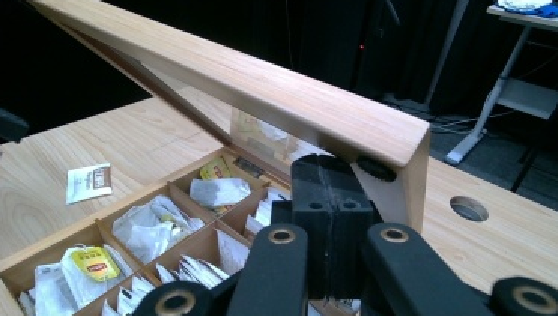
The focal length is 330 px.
As seen in the photo, which lies farther from the camera: the spot at (439, 163) or the spot at (369, 54)?
the spot at (369, 54)
Depth estimate for the spot at (328, 0), please. Measure in m.
1.82 meters
What's the 3D distance the spot at (369, 54) to the spot at (439, 163)? Measure in m.
1.55 meters
Which has the lower depth value, the spot at (477, 237) or the spot at (238, 35)?
the spot at (477, 237)
For this image, determine the depth of the spot at (516, 175). Measure in m.
1.67 meters
Estimate the camera's range to the spot at (485, 226). Measure in m.
0.40 meters
Estimate, in the real 3D scene, the distance from the spot at (516, 175) to the spot at (328, 0). Measure in m.
1.39 meters
